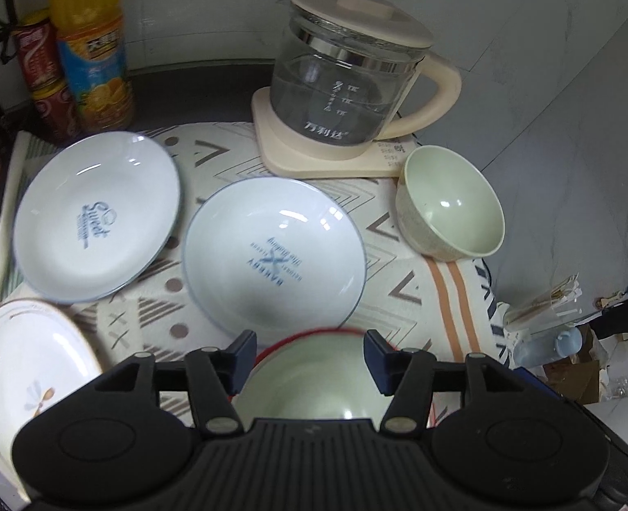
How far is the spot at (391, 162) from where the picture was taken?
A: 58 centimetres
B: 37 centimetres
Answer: B
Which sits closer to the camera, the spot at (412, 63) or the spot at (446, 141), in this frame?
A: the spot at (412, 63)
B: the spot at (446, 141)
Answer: A
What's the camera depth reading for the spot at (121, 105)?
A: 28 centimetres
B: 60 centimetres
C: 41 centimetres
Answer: A
